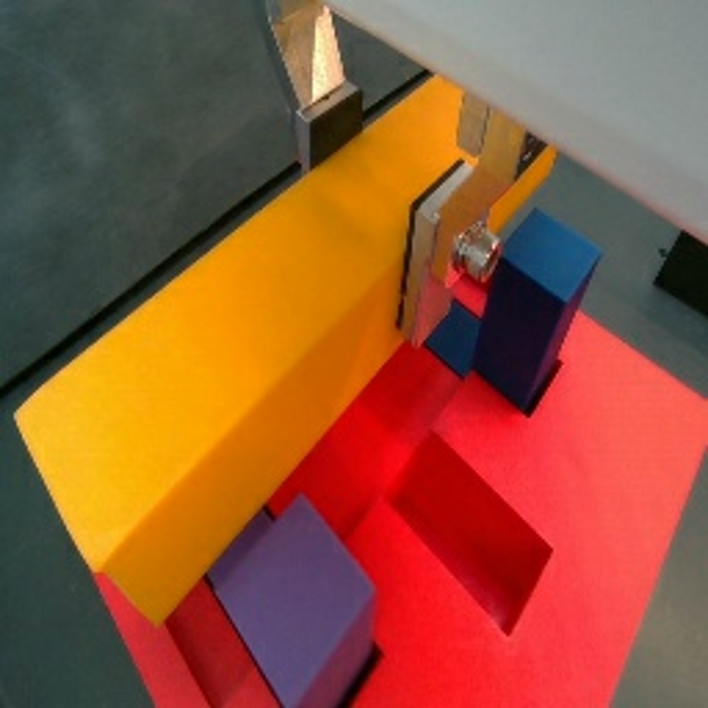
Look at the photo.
(1) Is the distance from the camera to the point at column 26, row 178 greater than the distance to the point at column 358, row 471? Write 1 for yes and 0 for no.
Solution: 1
(2) How far does the camera sit from the point at column 98, row 178?
Solution: ~11.9 inches
(3) Please report the distance between the lens and the point at column 264, row 573.
Solution: ~4.5 inches
(4) Which one is less deep in the scene, the point at column 289, row 277 or the point at column 490, row 466?
Solution: The point at column 289, row 277
(5) what depth is the point at column 654, row 396 at
Solution: ~8.0 inches
(6) Distance between the point at column 98, row 178 and the point at column 289, row 277 please
Solution: ~10.3 inches
(7) What's the spatial distance between the point at column 358, row 471 and the point at column 264, row 573?
Solution: ~3.6 inches
